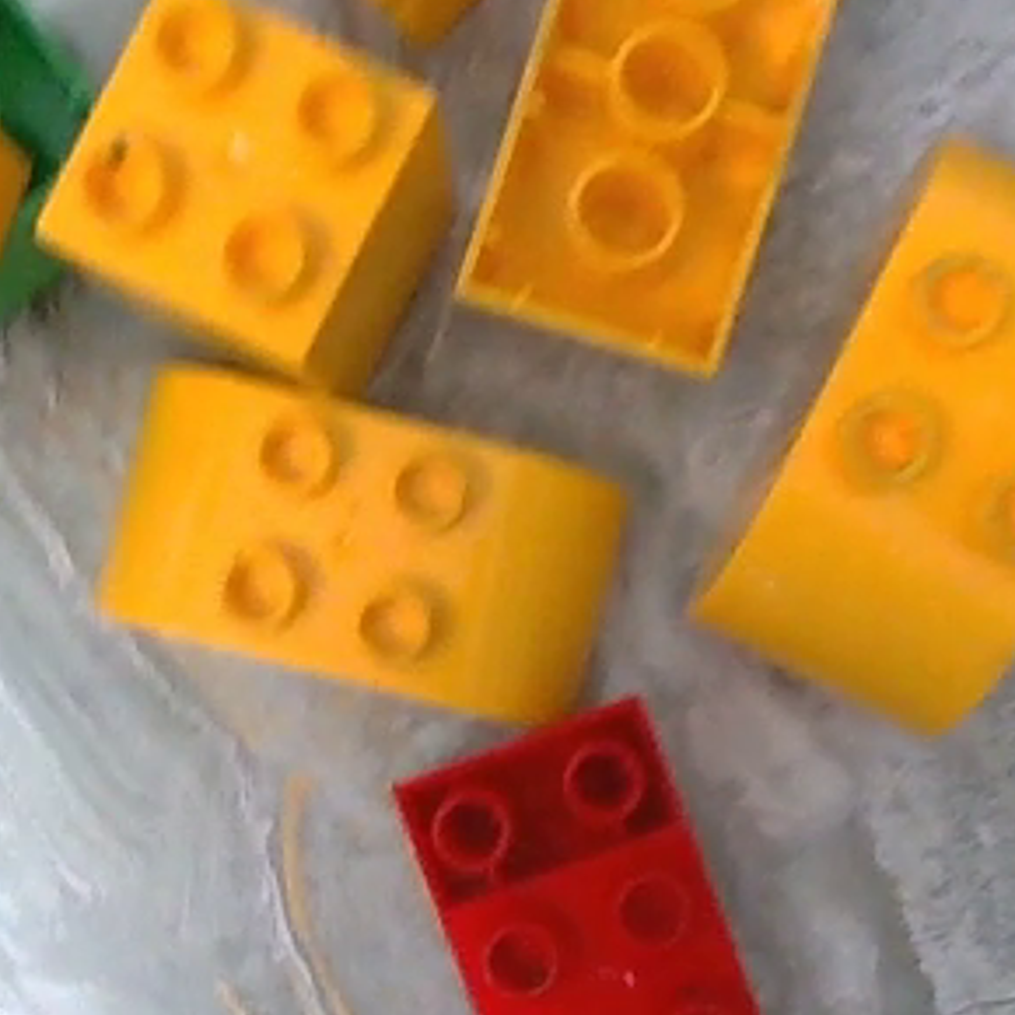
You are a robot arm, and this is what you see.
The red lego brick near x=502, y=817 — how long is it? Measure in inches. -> 1.2
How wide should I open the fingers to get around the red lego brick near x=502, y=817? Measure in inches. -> 0.6
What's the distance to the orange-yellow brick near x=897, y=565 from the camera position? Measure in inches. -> 5.6
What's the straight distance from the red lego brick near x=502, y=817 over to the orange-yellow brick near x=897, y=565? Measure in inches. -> 2.1
